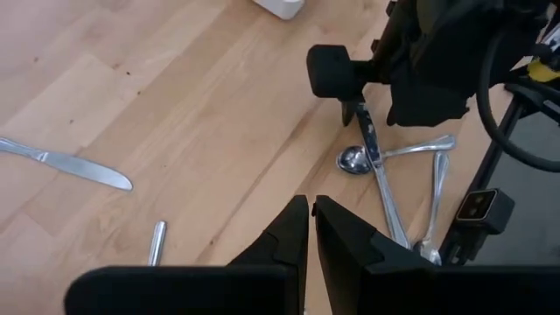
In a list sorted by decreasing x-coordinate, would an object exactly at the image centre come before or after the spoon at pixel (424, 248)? After.
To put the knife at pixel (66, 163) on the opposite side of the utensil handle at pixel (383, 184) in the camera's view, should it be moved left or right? Right.
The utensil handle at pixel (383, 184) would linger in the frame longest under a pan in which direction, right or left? Right.
